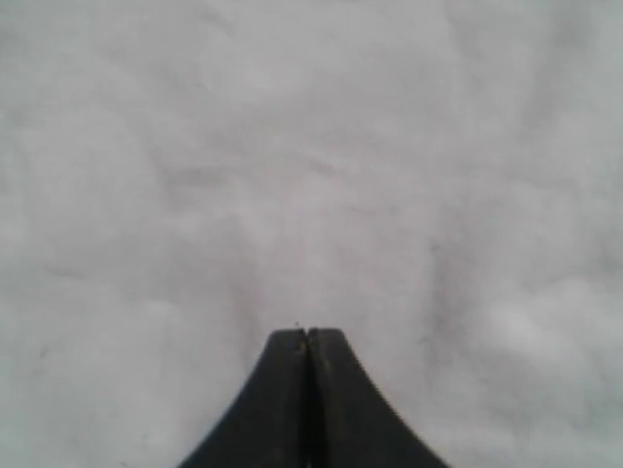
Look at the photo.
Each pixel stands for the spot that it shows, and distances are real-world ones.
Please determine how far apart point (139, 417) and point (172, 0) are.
Approximately 8.9 cm

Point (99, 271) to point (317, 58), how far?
Approximately 6.5 cm

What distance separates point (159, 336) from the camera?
Approximately 13.5 cm

